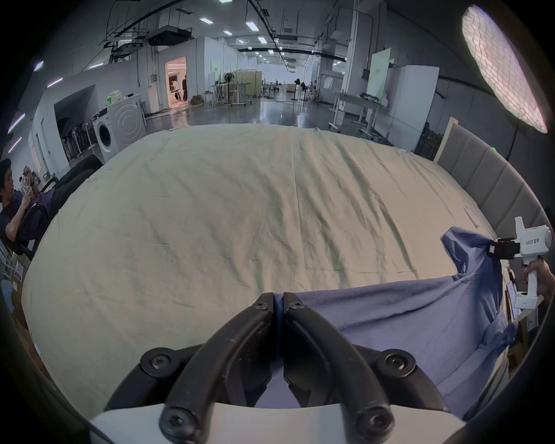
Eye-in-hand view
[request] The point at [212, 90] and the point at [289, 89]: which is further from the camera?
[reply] The point at [289, 89] lies farther out.
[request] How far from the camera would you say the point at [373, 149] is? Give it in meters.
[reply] Approximately 0.64 metres.
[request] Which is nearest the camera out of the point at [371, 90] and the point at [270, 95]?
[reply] That would be the point at [371, 90].
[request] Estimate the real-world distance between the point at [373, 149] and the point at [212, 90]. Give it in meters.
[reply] I'd say 6.51 metres.
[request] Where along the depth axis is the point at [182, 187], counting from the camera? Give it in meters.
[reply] Estimated at 0.33 metres.
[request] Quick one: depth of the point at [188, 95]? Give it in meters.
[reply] The depth is 4.47 metres.
